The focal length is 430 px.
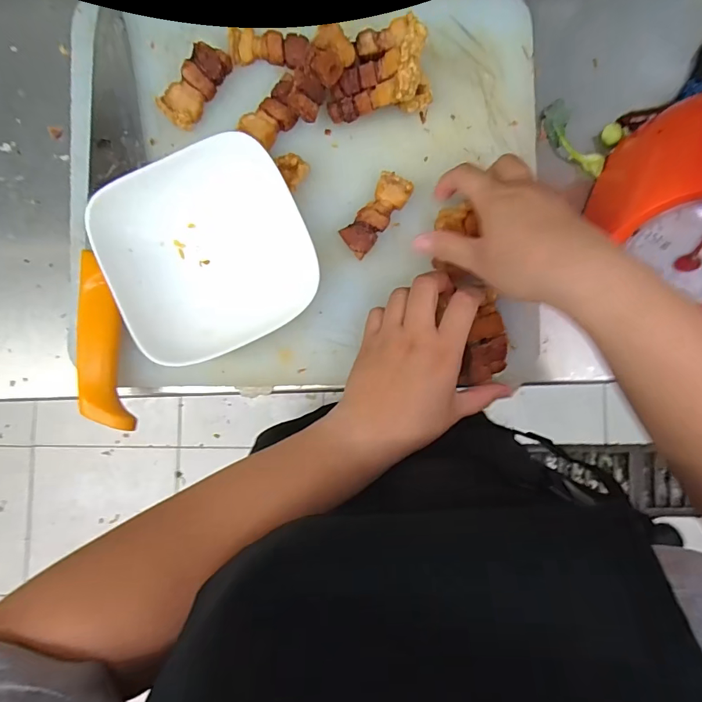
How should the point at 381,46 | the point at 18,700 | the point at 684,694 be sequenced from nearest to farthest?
the point at 684,694, the point at 18,700, the point at 381,46

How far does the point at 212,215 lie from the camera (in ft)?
1.16

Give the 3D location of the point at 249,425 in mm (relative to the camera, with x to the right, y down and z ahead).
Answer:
(-290, 211, 1235)

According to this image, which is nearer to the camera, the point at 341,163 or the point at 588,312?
the point at 588,312

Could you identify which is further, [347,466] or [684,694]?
[347,466]

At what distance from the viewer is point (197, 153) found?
1.074 ft

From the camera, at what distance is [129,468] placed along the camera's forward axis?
1197 millimetres

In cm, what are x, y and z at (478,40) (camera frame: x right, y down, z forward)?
(11.0, -26.8, 37.5)

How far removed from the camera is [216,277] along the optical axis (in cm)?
35.4

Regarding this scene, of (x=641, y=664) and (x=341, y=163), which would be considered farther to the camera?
(x=341, y=163)

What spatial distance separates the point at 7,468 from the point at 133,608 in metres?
1.28

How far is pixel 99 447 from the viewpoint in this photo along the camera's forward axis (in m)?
1.21

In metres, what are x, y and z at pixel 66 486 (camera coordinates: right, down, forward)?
(-0.790, 0.375, 1.206)

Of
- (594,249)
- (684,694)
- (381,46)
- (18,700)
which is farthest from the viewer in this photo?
(381,46)

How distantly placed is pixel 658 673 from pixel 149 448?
4.150 ft

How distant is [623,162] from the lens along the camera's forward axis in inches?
14.76

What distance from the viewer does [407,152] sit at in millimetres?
369

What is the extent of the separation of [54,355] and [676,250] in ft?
1.71

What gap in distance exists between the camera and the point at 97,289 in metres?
0.34

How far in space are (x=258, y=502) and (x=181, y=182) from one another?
0.25 metres

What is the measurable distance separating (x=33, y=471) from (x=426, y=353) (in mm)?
1313

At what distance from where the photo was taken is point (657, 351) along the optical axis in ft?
0.75

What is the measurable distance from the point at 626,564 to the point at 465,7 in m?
0.44
